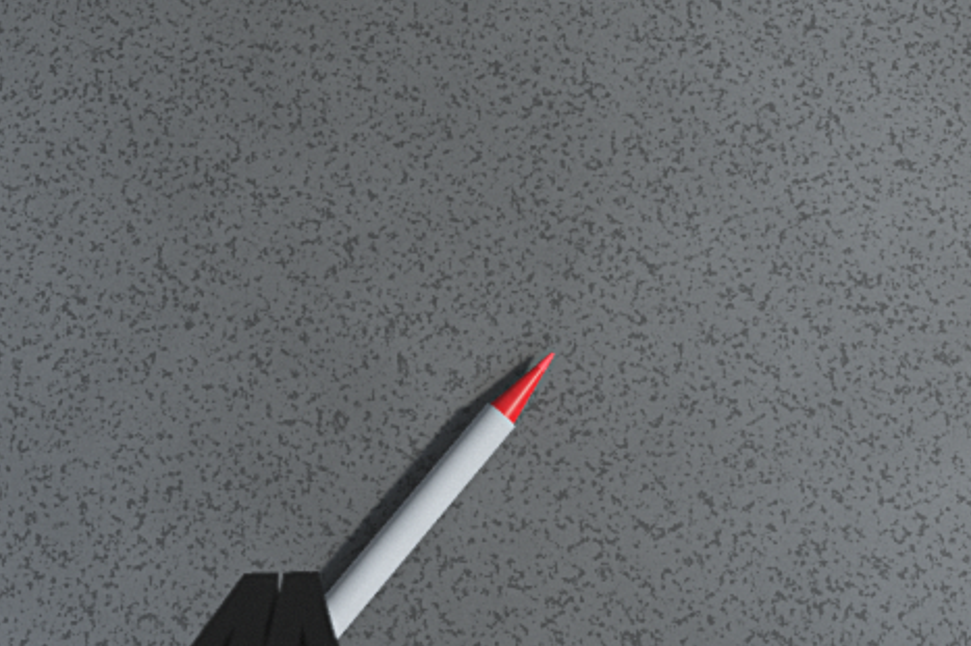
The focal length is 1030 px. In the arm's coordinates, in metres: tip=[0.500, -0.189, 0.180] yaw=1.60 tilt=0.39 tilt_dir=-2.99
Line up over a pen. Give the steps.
Pen: at (429, 501)
Where the gripper would land: (354, 543)
Gap right in the picture ~ 0.017 m
Gap up in the picture ~ 0.009 m
Picture right, in the arm's axes = (cos(yaw), sin(yaw)) = (cos(1.60), sin(1.60)) = (-0.029, 1.000)
Picture up, in the arm's axes = (-sin(yaw), cos(yaw)) = (-1.000, -0.029)
Move = gap right * picture right + gap up * picture up = 0.017 * (-0.029, 1.000) + 0.009 * (-1.000, -0.029) = (-0.009, 0.017) m
Goal = tip + move = (0.500, -0.189) + (-0.009, 0.017) = (0.491, -0.172) m
Length of the move = sqrt((-0.009)**2 + 0.017**2) = 0.019 m
Lined up to begin with (within 0.02 m)? 0.019 < 0.02, so yes
